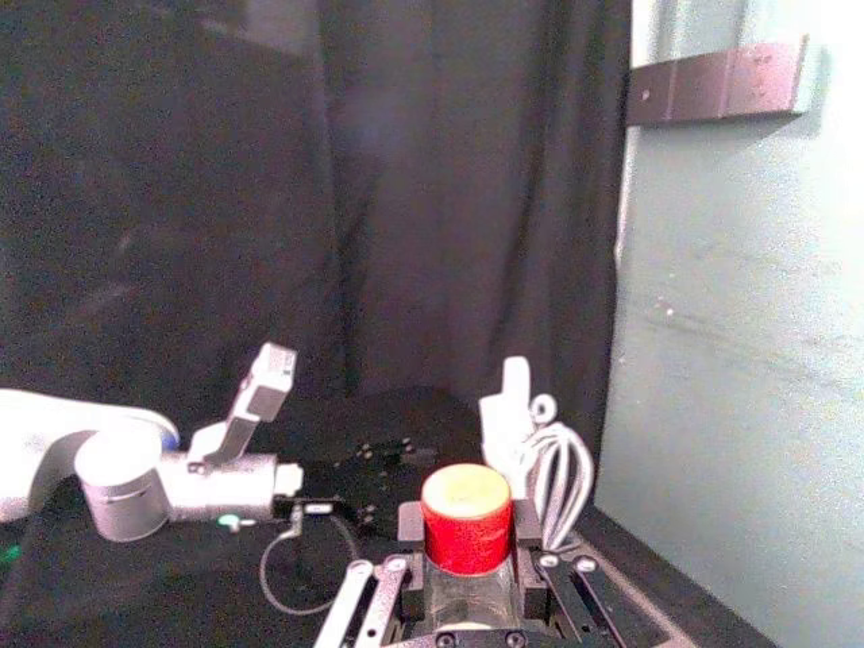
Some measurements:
- Planning a pinch grasp on the red cap @ (466, 505): how wide is it? Tell me briefly.
- Maybe 2.5cm.
